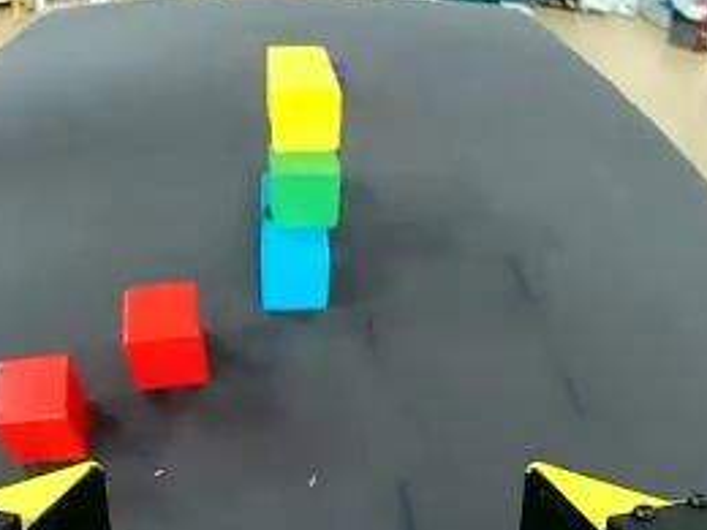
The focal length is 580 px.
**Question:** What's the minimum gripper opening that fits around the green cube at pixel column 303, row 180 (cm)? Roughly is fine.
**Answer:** 3 cm

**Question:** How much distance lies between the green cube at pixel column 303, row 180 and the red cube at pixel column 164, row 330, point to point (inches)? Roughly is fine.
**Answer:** 3 in

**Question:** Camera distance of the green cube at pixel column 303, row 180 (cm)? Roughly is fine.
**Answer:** 25 cm

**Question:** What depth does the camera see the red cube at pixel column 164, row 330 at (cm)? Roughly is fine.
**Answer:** 21 cm

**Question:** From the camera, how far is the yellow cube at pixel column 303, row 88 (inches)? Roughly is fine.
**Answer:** 10 in

